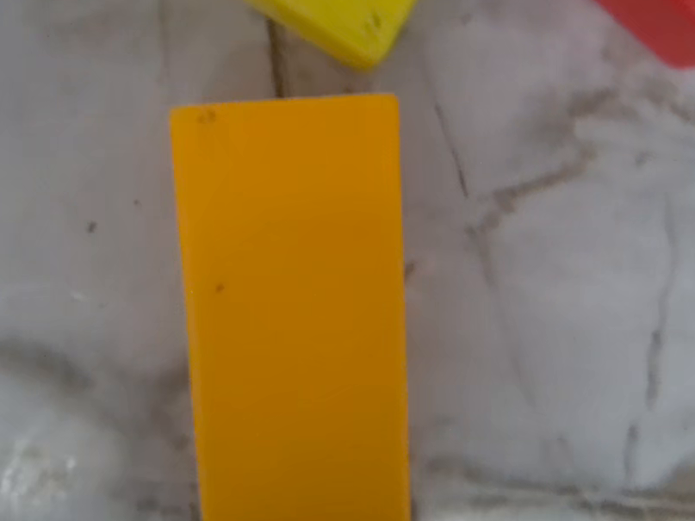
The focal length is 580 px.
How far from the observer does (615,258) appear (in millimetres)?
100

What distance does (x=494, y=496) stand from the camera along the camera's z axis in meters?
0.105

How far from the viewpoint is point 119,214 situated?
0.089 m

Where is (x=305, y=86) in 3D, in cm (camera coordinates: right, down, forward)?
(-0.7, -2.5, 8.9)

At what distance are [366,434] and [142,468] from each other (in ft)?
0.140

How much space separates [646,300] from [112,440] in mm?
92

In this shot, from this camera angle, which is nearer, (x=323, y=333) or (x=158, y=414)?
(x=323, y=333)

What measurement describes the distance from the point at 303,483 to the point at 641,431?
0.064 meters

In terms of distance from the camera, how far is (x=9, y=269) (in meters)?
0.088

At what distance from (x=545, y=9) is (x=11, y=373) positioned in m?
0.100

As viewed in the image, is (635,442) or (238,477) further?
(635,442)

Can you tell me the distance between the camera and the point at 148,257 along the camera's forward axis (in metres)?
0.090

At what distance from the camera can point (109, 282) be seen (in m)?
0.090

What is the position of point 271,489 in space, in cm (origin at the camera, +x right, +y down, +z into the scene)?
(-1.0, 2.8, 7.6)

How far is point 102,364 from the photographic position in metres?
0.092

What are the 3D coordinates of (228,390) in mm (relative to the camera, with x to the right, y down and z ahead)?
(-15, 15, 73)

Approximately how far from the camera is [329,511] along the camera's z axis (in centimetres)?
7.7

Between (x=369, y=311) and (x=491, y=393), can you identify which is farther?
(x=491, y=393)

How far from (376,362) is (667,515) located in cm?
7.1

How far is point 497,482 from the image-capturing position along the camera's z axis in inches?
4.11

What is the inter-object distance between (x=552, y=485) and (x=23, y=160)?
3.99 inches
